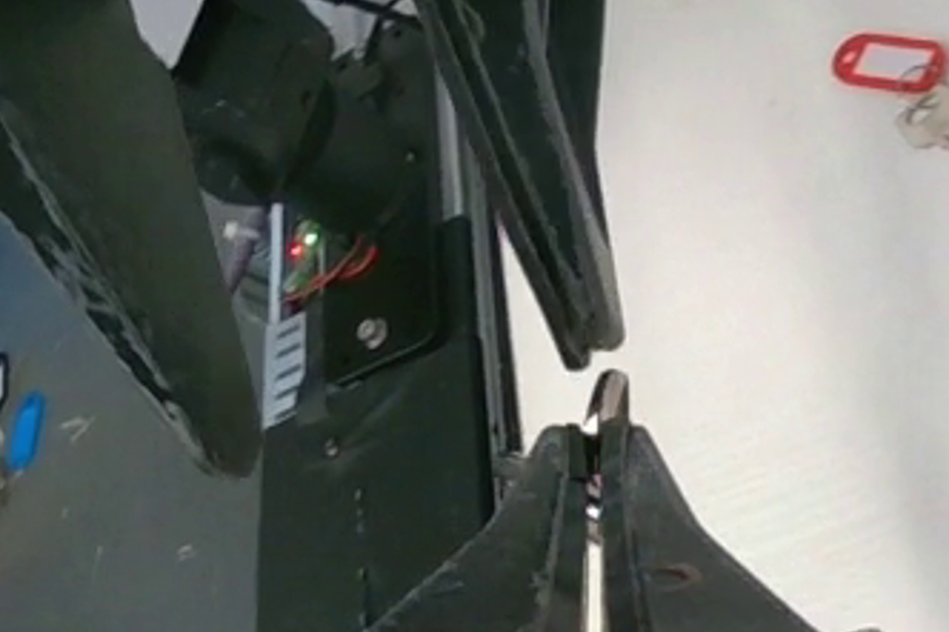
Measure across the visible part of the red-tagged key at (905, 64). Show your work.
Actual size ≈ 4.7 cm
Opposite edges: (833, 57), (947, 69)
Size in pixels = √((947 − 833)² + (69 − 57)²) = 115 px
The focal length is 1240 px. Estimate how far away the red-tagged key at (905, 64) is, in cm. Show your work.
Distance = focal length × actual size / size in pixels = 1240 × 4.7 / 115 = 50.7 cm
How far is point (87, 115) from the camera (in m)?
0.153
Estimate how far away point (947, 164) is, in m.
0.447
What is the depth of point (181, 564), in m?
0.599
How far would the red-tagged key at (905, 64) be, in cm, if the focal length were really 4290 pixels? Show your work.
Distance = focal length × actual size / size in pixels = 4290 × 4.7 / 115 = 175.3 cm
